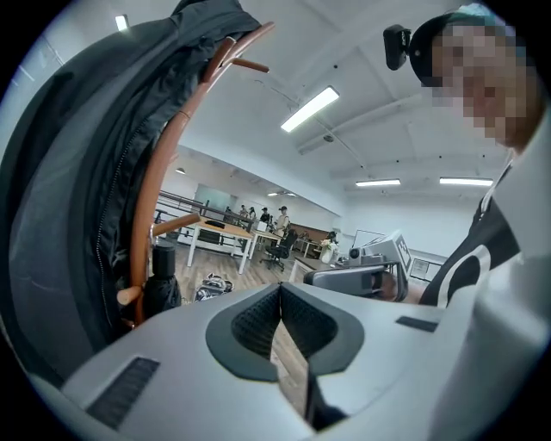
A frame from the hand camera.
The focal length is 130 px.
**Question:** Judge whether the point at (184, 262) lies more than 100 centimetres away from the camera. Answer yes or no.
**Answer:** Yes.

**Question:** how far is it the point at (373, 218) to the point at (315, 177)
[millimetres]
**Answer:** About 2488 millimetres.

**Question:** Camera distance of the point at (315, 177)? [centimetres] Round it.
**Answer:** It's 408 centimetres away.

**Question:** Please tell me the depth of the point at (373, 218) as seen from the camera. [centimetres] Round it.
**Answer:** 395 centimetres from the camera.

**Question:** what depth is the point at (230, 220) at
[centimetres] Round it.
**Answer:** I'd estimate 374 centimetres.

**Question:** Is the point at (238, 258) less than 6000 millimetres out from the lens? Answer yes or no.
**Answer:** Yes.

